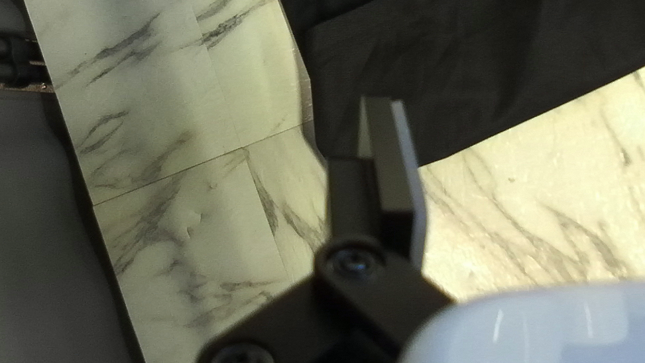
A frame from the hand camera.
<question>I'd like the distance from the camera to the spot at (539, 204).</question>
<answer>54.6 centimetres</answer>
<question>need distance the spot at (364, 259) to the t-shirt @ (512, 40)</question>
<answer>44.8 centimetres</answer>
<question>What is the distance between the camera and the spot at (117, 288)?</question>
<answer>65.3 centimetres</answer>
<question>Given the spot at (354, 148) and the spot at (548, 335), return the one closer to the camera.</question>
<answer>The spot at (548, 335)</answer>
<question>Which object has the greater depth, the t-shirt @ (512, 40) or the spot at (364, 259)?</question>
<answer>The t-shirt @ (512, 40)</answer>
